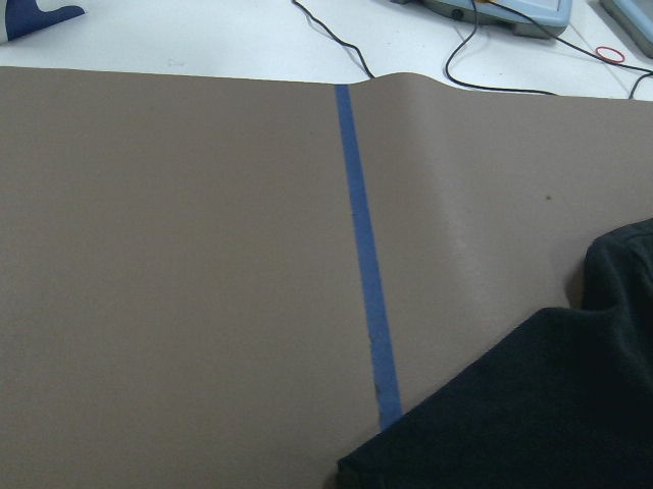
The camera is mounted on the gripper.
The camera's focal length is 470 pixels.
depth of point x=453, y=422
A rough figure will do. 20 cm
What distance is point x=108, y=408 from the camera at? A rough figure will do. 19 cm
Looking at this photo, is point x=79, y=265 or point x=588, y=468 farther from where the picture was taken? point x=79, y=265
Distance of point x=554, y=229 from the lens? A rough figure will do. 28 cm
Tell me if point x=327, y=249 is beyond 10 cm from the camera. yes
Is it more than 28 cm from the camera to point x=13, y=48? yes
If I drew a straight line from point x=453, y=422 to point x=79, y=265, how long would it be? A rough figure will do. 19 cm
